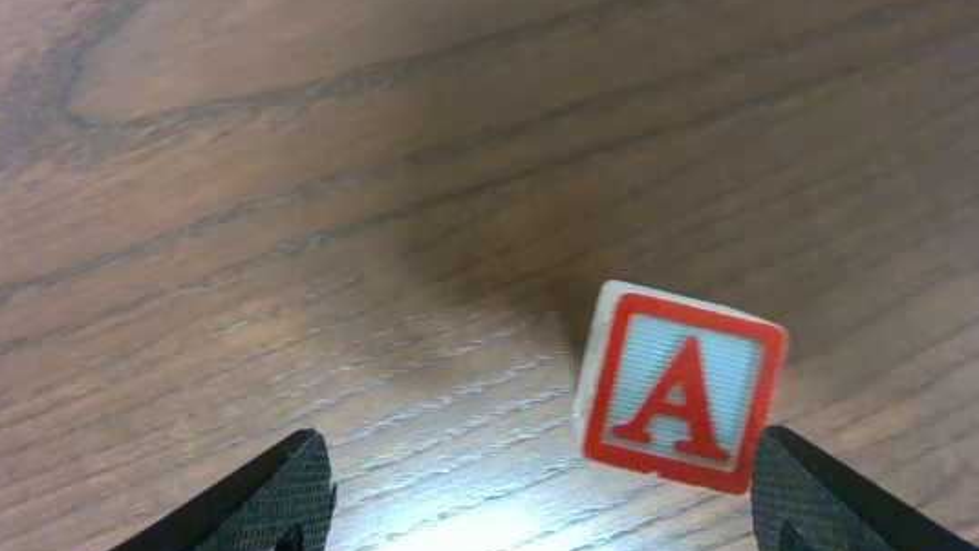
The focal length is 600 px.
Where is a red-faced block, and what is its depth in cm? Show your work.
Position in the image: (683, 357)
Endpoints: (655, 474), (697, 301)
Span in pixels = sqrt((697 - 655)^2 + (474 - 301)^2) = 178 px
Physical span ≈ 2.9 cm
Distance = focal length * physical span / span in pixels = 600 * 2.9 / 178 = 9.8 cm
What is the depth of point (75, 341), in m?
0.134
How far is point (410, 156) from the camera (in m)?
0.130
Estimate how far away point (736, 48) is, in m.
0.127
